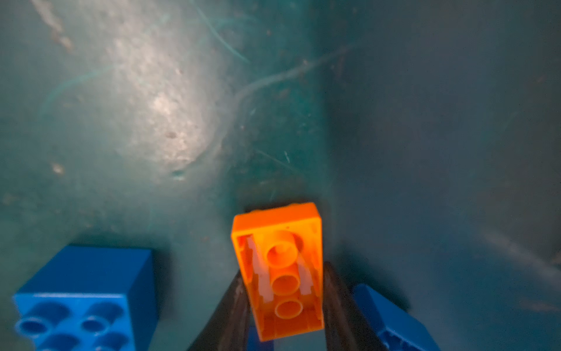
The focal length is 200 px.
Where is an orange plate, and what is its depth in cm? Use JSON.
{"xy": [277, 235], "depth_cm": 7.4}
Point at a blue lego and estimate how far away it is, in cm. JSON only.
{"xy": [86, 302], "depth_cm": 6.8}
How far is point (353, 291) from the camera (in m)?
0.11
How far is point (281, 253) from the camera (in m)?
0.08
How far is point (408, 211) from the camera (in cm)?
9.3
